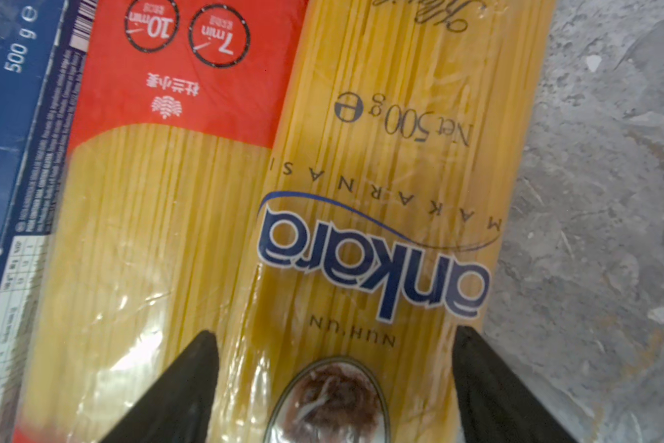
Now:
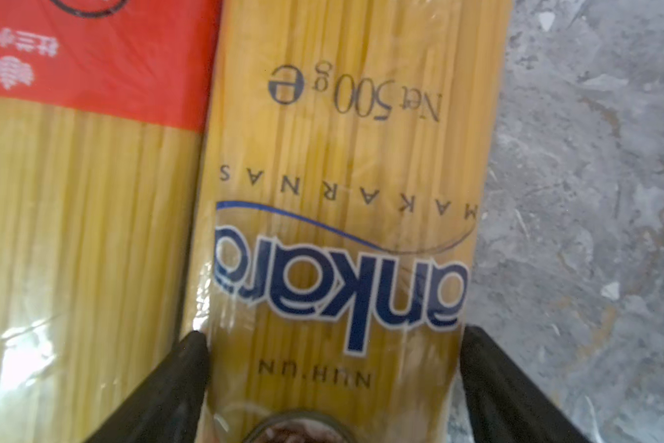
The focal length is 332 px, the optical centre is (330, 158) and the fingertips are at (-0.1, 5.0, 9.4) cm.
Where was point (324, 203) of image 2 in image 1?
[370, 201]
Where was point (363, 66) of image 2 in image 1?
[409, 99]
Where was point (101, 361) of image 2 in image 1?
[209, 323]
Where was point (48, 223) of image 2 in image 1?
[182, 216]
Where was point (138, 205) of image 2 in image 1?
[242, 206]
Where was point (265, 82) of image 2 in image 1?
[332, 104]
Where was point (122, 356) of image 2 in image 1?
[222, 318]
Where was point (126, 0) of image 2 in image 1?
[245, 54]
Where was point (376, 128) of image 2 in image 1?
[415, 147]
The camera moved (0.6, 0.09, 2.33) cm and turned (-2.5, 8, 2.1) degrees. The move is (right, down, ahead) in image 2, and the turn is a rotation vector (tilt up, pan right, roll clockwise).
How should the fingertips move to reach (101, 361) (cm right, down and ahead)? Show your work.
Same point in image 1: (209, 323)
Lens distortion: small
Without the rotation = (209, 323) rotated by (2.5, -8, -2.1) degrees = (163, 320)
Disparity in x = 163 - 101 = 62 px
Pixels from centre = 163 - 330 = -167 px
Depth = (focal length * move right - pixels from centre * move ahead) / disparity = (332 * 0.6 - (-167) * 2.33) / 62 = (199.2 - (-389.11)) / 62 = 588.31 / 62 = 9.5 cm
Right of the camera: about -6.5 cm
Down from the camera: about 5.4 cm
From the fingertips = (right, down, depth) - fingertips = (-6.5, 5.4, 9.5) - (-0.1, 5.0, 9.4) = (-6.4, 0.4, 0.1) cm
Between the fingers? no
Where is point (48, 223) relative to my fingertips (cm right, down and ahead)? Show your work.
Same point in image 1: (182, 216)
Lens distortion: small
Without the rotation = (182, 216) rotated by (2.5, -8, -2.1) degrees = (126, 212)
Disparity in x = 126 - 48 = 78 px
Pixels from centre = 126 - 330 = -204 px
Depth = (focal length * move right - pixels from centre * move ahead) / disparity = (332 * 0.6 - (-204) * 2.33) / 78 = (199.2 - (-475.32)) / 78 = 674.52 / 78 = 8.6 cm
Right of the camera = (x - centre x) * depth / focal length = (48 - 330) * 8.6 / 332 = -7.3 cm
Down from the camera = (y - centre y) * depth / focal length = (223 - 158) * 8.6 / 332 = 1.7 cm
From the fingertips = (right, down, depth) - fingertips = (-7.3, 1.7, 8.6) - (-0.1, 5.0, 9.4) = (-7.2, -3.3, -0.8) cm
Between the fingers? no
